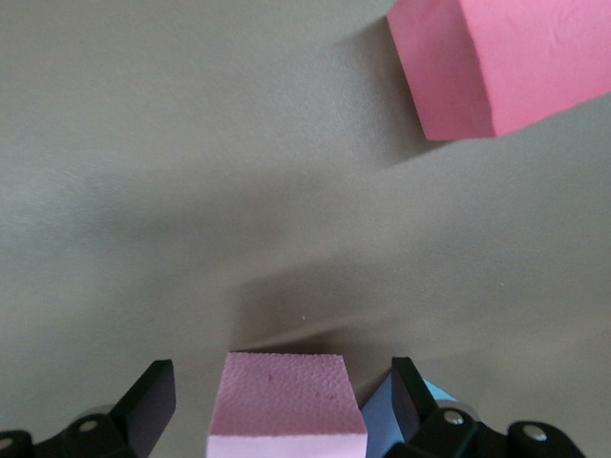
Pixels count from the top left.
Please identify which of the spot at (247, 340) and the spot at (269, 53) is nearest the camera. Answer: The spot at (269, 53).
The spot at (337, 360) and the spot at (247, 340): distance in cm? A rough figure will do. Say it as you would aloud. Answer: Five centimetres.
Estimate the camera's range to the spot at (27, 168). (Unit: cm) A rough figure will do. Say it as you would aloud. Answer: Seventeen centimetres.
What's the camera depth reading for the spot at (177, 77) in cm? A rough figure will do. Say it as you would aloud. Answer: Sixteen centimetres.
